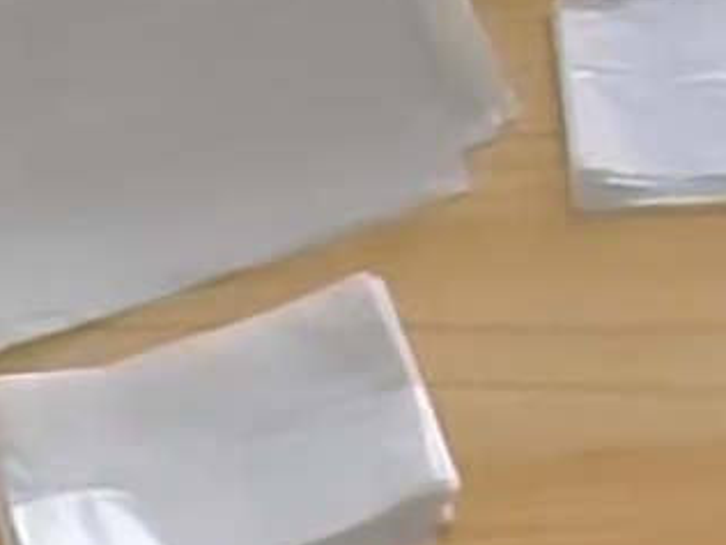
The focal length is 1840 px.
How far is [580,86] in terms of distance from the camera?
0.613m

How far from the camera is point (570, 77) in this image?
0.616 meters

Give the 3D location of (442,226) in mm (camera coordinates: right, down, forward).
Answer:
(26, -15, 604)

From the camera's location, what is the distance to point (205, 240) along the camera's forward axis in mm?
602

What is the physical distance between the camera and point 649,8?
2.056 ft

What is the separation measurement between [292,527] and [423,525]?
38 millimetres

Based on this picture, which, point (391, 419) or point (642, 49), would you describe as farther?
point (642, 49)

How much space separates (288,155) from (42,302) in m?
0.091

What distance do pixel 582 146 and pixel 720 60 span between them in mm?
62

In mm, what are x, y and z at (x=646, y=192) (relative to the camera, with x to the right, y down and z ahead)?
(93, -26, 598)

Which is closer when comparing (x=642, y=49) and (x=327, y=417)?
(x=327, y=417)

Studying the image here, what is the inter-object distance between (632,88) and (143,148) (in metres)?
0.163

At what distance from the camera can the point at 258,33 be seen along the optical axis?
60.1cm

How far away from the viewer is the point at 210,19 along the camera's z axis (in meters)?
0.600

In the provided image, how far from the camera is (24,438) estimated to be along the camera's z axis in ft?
1.817

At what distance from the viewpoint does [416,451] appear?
54.8cm

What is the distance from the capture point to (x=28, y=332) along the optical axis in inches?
23.17

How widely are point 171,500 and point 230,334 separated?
53 millimetres

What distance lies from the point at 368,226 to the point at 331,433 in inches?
3.17

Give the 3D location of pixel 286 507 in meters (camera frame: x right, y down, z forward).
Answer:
(-0.022, 0.068, 0.544)
